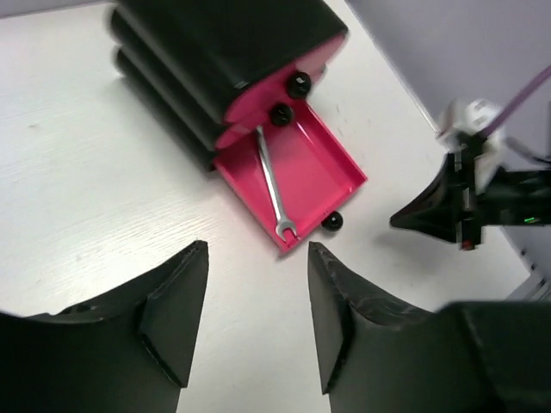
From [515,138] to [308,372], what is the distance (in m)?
0.510

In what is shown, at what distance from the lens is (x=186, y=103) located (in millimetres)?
356

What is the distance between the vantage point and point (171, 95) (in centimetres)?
36.6

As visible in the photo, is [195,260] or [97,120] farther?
[97,120]

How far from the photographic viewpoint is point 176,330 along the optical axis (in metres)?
0.102

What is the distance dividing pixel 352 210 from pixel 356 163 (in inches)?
3.21

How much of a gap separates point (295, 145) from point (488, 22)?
36.9cm

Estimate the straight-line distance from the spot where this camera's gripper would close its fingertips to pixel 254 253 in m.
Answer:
0.301

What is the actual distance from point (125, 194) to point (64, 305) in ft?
0.473

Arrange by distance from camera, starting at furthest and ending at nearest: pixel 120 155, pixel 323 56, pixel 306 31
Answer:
pixel 120 155
pixel 323 56
pixel 306 31

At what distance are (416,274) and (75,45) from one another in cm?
59.2

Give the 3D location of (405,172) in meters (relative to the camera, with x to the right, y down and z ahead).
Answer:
(0.229, -0.062, 0.564)

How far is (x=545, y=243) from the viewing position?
59.3cm

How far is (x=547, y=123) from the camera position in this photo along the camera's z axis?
52.0 centimetres

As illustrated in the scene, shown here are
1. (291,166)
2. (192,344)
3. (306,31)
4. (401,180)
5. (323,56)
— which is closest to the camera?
(192,344)

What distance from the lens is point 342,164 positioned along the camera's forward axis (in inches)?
19.94

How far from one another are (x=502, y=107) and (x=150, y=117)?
0.568 m

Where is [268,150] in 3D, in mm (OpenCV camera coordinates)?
(-1, -87, 492)

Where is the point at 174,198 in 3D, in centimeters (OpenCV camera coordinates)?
(-12.3, -1.5, 43.9)

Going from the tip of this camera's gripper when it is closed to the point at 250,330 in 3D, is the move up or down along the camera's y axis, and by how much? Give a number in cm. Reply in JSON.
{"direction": "down", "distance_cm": 13.3}

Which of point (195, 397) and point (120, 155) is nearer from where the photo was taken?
point (195, 397)

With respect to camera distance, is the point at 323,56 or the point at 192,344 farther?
the point at 323,56

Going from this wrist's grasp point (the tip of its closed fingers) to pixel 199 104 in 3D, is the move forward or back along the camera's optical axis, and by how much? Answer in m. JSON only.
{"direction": "forward", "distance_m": 0.192}

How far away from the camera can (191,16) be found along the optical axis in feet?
1.028

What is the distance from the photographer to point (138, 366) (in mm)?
73

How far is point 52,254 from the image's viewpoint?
1.246ft

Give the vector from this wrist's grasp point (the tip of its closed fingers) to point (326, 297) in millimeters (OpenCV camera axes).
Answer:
(22, 8, -54)
